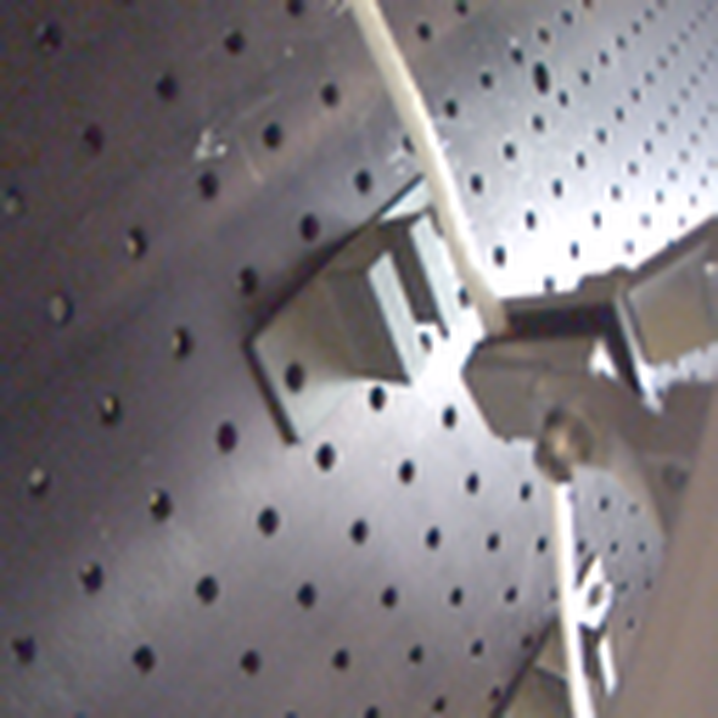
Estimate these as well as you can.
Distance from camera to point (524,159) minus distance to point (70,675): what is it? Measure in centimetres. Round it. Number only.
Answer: 10
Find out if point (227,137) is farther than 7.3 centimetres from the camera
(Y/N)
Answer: Y
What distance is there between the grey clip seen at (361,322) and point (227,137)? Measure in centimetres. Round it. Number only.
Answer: 6
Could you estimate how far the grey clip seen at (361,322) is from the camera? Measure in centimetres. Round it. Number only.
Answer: 18
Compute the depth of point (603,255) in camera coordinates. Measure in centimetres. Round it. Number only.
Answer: 28
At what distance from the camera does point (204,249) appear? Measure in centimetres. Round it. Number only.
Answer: 16
